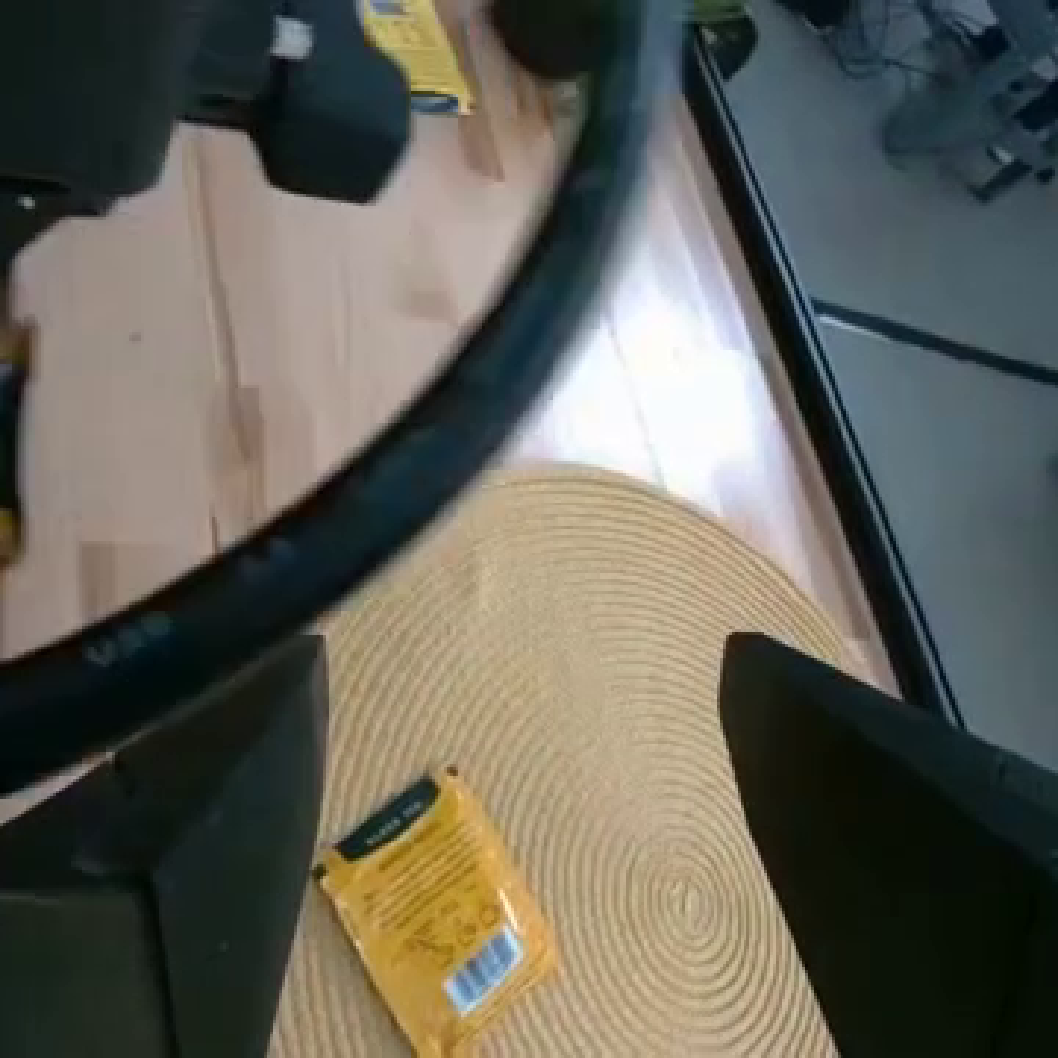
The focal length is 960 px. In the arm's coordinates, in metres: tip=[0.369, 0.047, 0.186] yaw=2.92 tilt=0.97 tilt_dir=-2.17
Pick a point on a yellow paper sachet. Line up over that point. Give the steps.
Yellow paper sachet: pixel (421, 883)
Going straight down, the gripper lands at: (143, 912)
Gap right in the image ≈ 0.083 m
Gap up in the image ≈ 0.014 m
Image right, in the arm's axes = (cos(yaw), sin(yaw)) = (cos(2.92), sin(2.92)) = (-0.976, 0.220)
Image up, in the arm's axes = (-sin(yaw), cos(yaw)) = (-0.220, -0.976)
Move = gap right × image right + gap up × image up = 0.083 × (-0.976, 0.220) + 0.014 × (-0.220, -0.976) = (-0.084, 0.005) m
New position = tip + move = (0.369, 0.047) + (-0.084, 0.005) = (0.285, 0.052) m
Length of the move = √((-0.084)² + 0.005²) = 0.084 m
Lined up already (within 0.02 m)? 0.084 ≥ 0.02, so no
